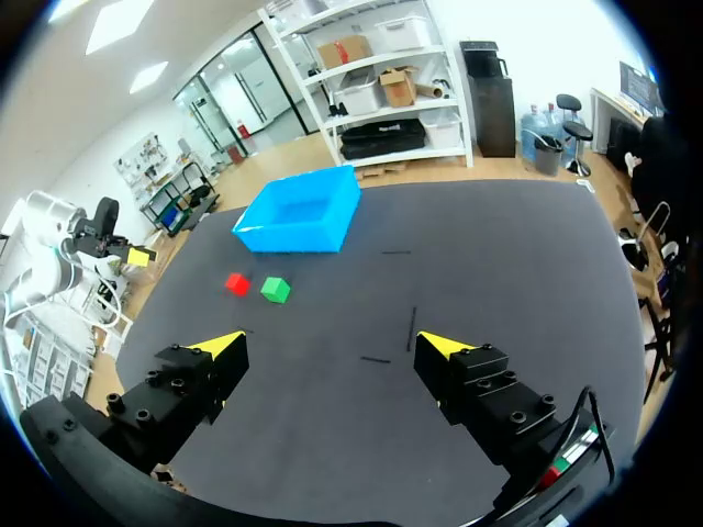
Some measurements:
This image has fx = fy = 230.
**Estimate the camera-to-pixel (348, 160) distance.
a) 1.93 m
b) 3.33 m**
a

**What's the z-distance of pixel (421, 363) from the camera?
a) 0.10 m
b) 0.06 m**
a

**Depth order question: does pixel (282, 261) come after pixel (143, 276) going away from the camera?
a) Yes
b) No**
b

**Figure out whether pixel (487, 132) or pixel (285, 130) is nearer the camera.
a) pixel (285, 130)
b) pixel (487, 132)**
b

